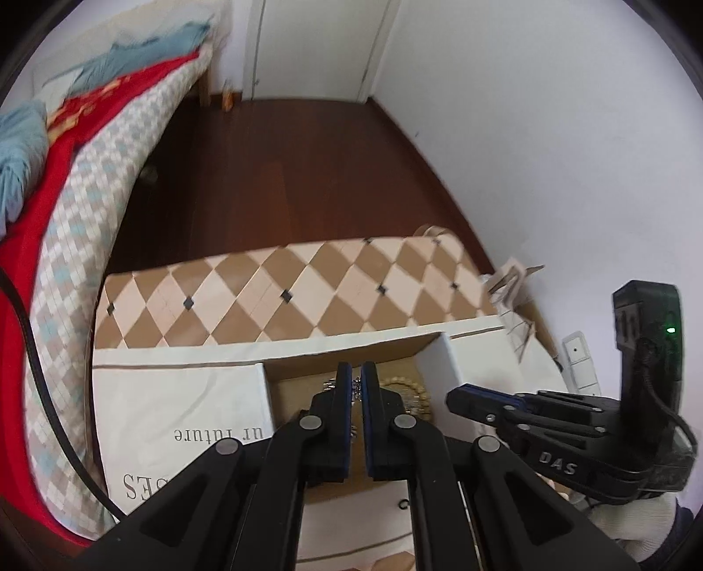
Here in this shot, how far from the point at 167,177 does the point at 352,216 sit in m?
0.89

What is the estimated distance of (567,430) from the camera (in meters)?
0.10

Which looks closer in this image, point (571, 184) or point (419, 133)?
point (571, 184)

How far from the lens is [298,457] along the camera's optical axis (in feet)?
0.21

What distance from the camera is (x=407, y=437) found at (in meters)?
0.07

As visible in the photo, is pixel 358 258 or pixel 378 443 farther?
pixel 358 258

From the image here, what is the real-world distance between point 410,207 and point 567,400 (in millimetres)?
1135

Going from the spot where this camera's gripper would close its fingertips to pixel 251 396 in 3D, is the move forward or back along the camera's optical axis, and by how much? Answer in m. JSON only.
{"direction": "forward", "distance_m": 0.118}

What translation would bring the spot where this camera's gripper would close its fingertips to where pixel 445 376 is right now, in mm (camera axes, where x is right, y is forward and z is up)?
(93, 126, -45)

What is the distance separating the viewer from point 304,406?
25.6 centimetres

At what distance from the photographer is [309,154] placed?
1.19 metres

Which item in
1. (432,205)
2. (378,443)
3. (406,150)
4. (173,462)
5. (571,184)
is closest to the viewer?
(378,443)

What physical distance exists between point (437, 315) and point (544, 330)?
25.99 inches

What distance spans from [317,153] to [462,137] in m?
0.71

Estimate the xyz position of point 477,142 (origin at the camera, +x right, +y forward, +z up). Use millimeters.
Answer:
(525, 921, 662)

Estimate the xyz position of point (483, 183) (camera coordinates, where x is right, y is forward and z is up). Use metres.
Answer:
(0.536, 0.952, 0.476)

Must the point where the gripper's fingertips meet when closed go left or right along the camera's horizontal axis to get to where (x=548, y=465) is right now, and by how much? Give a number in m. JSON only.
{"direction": "right", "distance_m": 0.089}

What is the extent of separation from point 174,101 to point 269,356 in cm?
95.8

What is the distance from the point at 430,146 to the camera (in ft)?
4.01

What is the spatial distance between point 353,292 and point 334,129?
1454 millimetres

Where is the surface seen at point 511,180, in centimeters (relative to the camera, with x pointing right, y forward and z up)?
(58.9, 81.5, 44.4)

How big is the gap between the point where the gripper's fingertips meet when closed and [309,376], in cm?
15.6

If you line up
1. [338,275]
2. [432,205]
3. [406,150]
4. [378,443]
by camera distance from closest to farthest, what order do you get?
[378,443] < [338,275] < [432,205] < [406,150]

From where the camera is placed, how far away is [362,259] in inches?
14.33

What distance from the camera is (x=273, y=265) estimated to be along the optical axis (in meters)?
0.33

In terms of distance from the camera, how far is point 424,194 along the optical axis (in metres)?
1.25

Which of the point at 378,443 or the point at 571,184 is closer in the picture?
the point at 378,443
